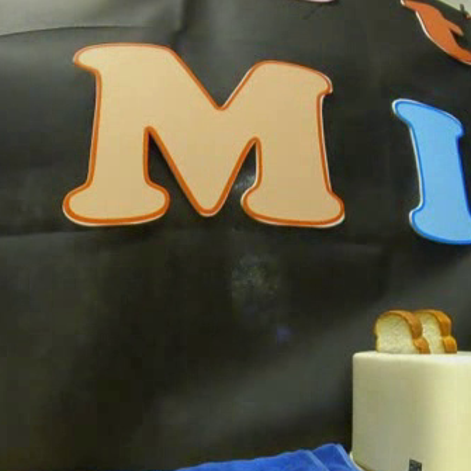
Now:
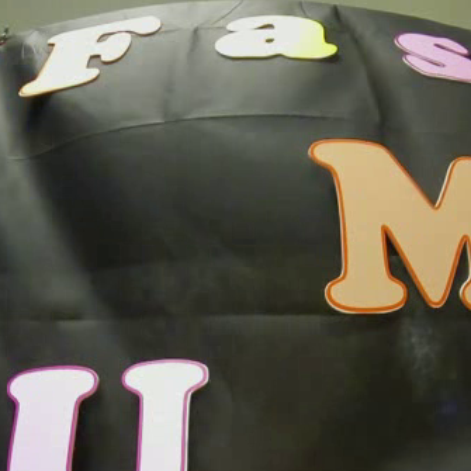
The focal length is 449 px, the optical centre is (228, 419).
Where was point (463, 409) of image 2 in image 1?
[242, 338]
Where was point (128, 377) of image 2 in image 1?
out of view
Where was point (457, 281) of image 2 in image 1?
[238, 187]
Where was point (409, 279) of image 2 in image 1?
[175, 184]
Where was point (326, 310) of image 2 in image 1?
[67, 224]
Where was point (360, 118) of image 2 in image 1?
[157, 26]
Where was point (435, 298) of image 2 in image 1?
[207, 206]
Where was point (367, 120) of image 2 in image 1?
[165, 27]
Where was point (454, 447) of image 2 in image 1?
[234, 383]
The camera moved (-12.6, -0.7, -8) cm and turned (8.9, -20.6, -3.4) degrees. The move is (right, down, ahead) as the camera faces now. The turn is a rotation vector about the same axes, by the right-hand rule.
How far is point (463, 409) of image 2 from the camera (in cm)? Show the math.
Match in image 1: (242, 338)
Lens distortion: too large to triangulate
Estimated depth ≈ 58.6 cm
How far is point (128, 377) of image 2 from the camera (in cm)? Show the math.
Match in image 1: out of view, so can't triangulate
Estimated depth ≈ 62.7 cm
